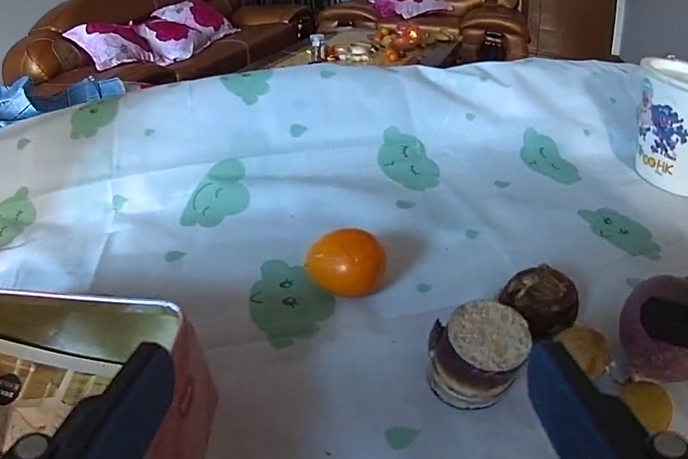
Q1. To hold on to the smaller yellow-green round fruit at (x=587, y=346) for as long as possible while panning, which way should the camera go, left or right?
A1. Right

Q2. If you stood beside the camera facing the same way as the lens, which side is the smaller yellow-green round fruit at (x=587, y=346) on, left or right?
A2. Right

